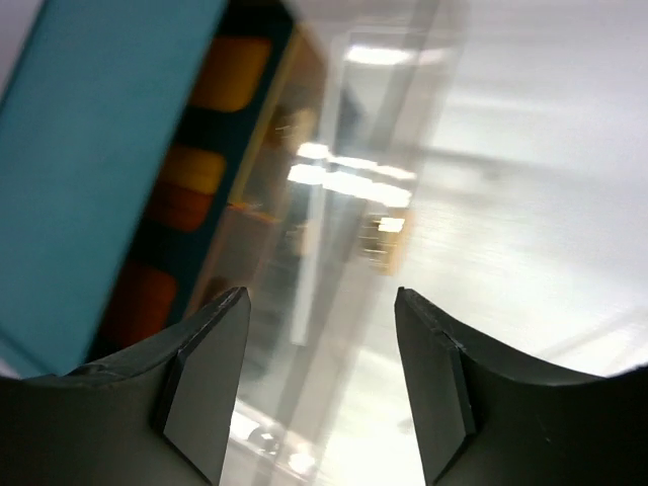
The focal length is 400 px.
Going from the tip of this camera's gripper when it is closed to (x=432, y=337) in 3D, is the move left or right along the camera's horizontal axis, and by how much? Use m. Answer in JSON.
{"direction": "right", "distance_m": 0.027}

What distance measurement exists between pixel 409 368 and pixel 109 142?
25.9 centimetres

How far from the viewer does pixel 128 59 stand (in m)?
0.29

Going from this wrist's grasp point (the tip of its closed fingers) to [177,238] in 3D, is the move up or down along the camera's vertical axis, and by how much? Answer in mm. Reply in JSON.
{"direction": "up", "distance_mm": 23}

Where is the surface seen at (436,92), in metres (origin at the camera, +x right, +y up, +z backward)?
(0.127, 0.162, -0.432)

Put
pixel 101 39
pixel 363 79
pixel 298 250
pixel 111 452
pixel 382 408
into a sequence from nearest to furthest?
pixel 111 452
pixel 101 39
pixel 382 408
pixel 298 250
pixel 363 79

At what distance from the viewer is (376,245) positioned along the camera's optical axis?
22.0cm

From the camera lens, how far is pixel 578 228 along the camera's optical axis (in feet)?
1.15

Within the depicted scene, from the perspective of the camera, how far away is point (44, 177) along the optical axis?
304 mm

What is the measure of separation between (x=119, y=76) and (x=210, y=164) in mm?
89

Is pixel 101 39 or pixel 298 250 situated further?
pixel 298 250

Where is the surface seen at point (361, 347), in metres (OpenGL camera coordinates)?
(0.043, -0.109, -0.408)

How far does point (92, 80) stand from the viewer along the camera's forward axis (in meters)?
0.30

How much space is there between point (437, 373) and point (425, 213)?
13.00 inches

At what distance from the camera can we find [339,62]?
494mm

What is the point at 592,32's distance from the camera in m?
0.38

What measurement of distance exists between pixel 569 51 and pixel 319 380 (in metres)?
0.41

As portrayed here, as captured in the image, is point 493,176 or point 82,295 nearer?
point 82,295

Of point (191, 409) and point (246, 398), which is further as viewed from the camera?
point (246, 398)

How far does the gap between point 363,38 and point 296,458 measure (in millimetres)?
485

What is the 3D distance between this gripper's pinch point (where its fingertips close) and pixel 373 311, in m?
0.27

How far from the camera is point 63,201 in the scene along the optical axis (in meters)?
0.29

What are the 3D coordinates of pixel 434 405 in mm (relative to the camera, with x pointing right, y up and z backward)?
(28, -40, -98)

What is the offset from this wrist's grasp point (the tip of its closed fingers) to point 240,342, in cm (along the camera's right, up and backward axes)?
(-2.8, -1.4, 1.1)

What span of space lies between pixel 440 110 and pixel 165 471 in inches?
16.77

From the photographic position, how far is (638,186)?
0.34 meters

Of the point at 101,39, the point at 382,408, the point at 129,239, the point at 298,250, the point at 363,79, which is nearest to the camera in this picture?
the point at 129,239
